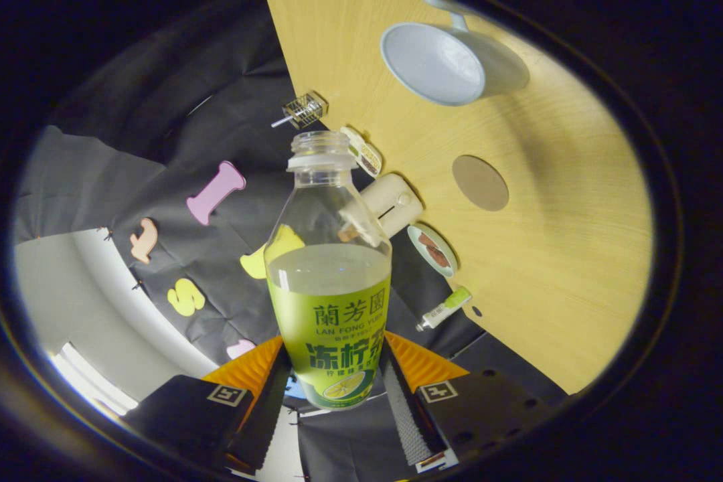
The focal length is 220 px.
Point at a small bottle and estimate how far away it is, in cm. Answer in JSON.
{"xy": [327, 252], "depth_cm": 8.7}
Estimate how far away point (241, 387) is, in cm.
6.9
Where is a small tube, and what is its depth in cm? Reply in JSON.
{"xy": [434, 316], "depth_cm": 57.3}
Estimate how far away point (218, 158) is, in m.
0.710
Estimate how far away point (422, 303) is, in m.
0.805
